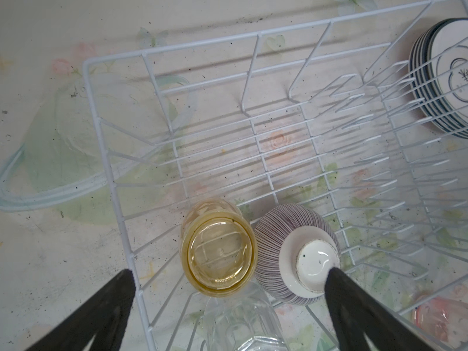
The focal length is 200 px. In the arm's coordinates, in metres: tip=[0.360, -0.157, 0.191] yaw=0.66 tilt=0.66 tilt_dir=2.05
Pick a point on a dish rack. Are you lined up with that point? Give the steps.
Dish rack: at (307, 127)
Where the gripper would land, going straight down: (211, 235)
Offset right in the image ≈ 0.150 m
Offset up in the image ≈ 0.151 m
Image right, in the arm's axes = (cos(yaw), sin(yaw)) = (cos(0.66), sin(0.66)) = (0.790, 0.613)
Image up, in the arm's axes = (-sin(yaw), cos(yaw)) = (-0.613, 0.790)
Move = offset right × image right + offset up × image up = 0.150 × (0.790, 0.613) + 0.151 × (-0.613, 0.790) = (0.026, 0.211) m
Target = tip + move = (0.360, -0.157) + (0.026, 0.211) = (0.386, 0.054) m
Distance to move = √(0.026² + 0.211²) = 0.213 m
Lined up (within 0.02 m)? 0.213 ≥ 0.02, so no
